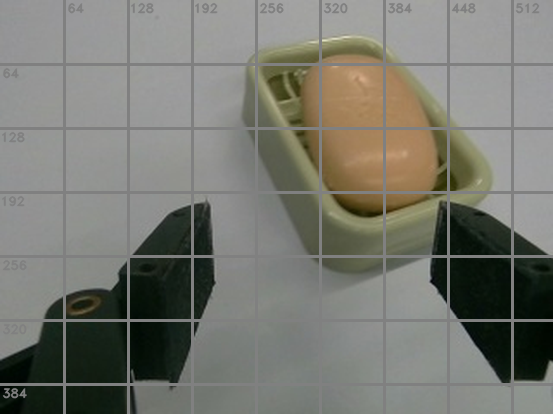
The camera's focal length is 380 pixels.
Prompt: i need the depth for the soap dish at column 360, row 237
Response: Approximately 5.7 inches.

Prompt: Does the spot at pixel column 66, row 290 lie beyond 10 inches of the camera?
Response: Nope.

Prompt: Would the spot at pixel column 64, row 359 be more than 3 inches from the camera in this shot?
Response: Nope.

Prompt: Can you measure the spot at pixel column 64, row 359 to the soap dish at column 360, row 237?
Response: Approximately 4.4 inches.

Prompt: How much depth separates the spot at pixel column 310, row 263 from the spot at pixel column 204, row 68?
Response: Approximately 2.7 inches.

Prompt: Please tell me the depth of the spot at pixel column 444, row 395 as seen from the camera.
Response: Approximately 5.5 inches.

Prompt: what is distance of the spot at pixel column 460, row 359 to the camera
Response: Approximately 5.8 inches.

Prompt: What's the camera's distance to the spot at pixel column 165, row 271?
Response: Approximately 2.7 inches.

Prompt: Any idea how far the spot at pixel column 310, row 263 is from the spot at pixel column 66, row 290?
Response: Approximately 3.9 inches.

